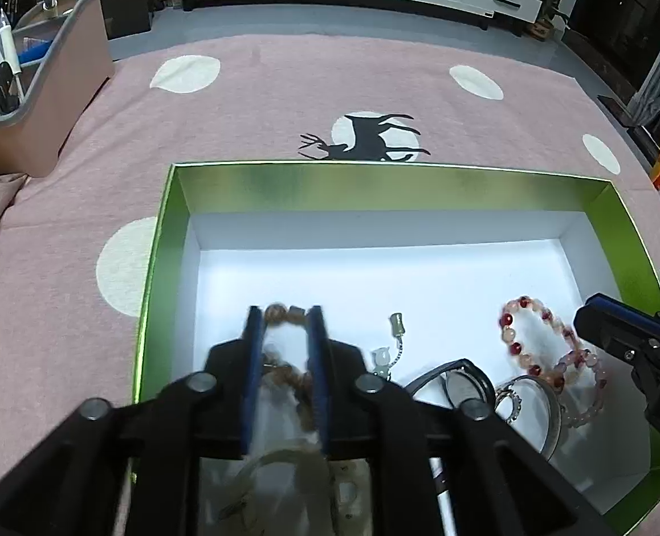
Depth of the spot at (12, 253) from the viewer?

Somewhere near 16.8 centimetres.

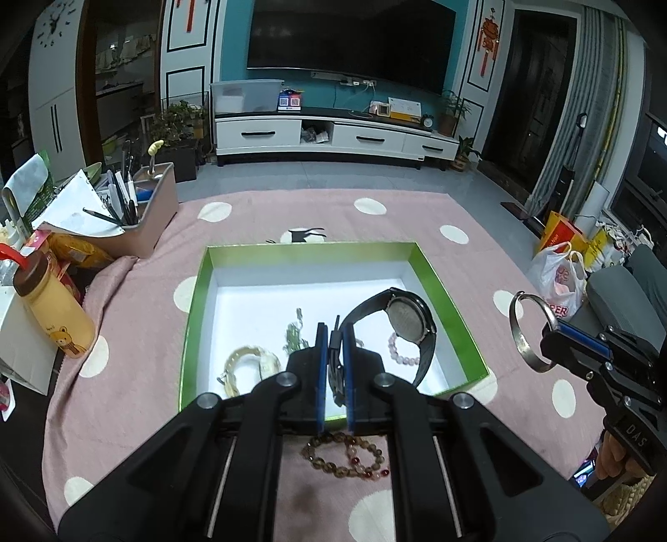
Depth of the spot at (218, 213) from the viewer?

Somewhere near 45.0 centimetres.

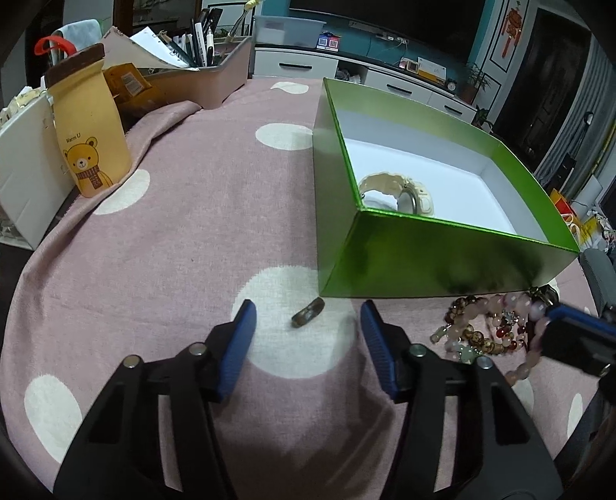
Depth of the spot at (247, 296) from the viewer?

Somewhere near 13.1 centimetres.

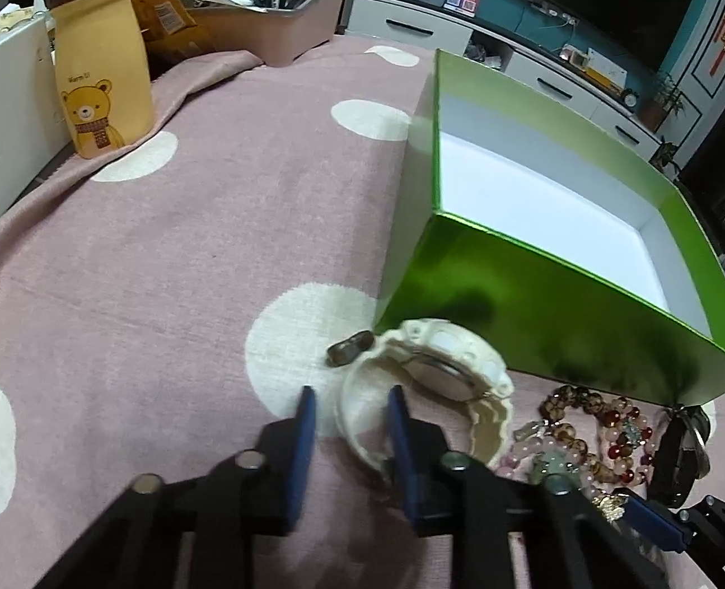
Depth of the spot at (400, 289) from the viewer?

Somewhere near 12.0 centimetres.

